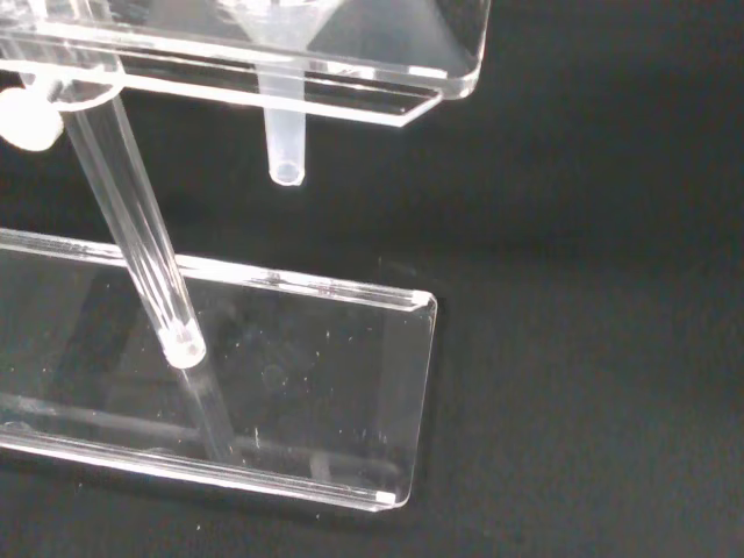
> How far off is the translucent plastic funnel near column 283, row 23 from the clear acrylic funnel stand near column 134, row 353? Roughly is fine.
0.20 meters.
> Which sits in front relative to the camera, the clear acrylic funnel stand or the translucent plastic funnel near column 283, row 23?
The translucent plastic funnel.
